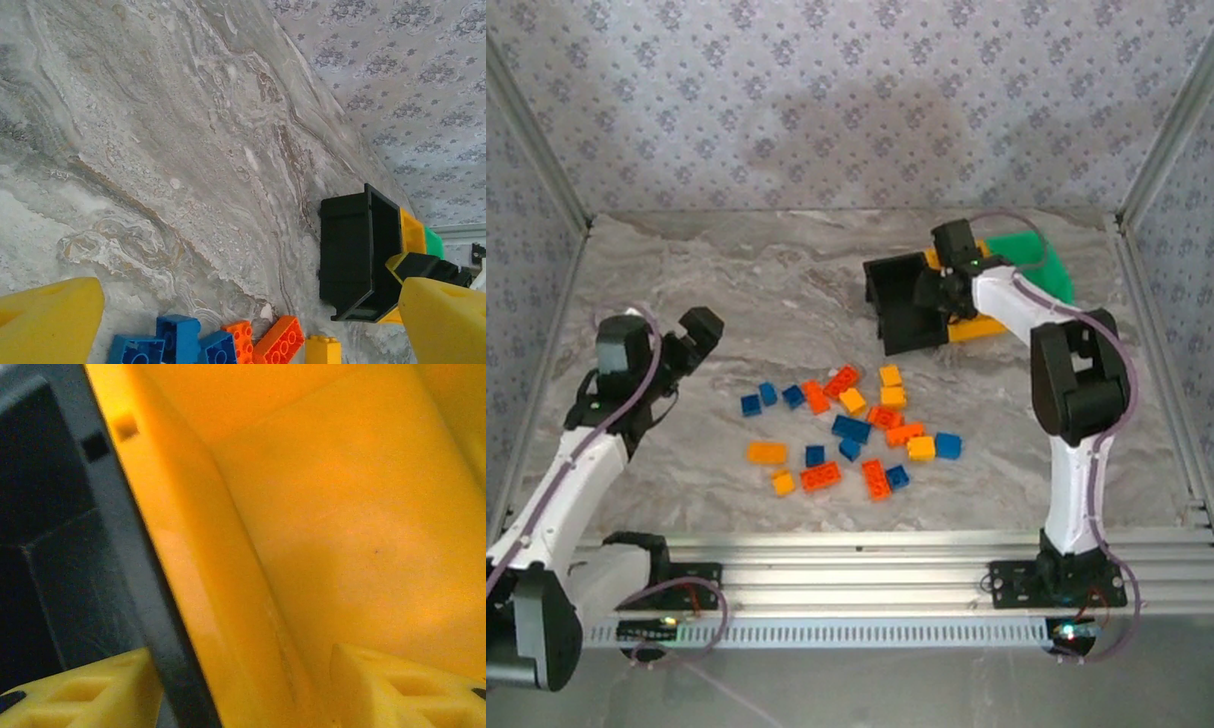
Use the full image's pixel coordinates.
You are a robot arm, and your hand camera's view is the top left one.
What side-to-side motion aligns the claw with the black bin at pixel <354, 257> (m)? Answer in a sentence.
The sideways correction needed to align the end effector with the black bin at pixel <354, 257> is 0.137 m to the right.
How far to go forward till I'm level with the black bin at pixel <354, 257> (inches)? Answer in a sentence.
The axial distance from the jaws to the black bin at pixel <354, 257> is 9.5 in.
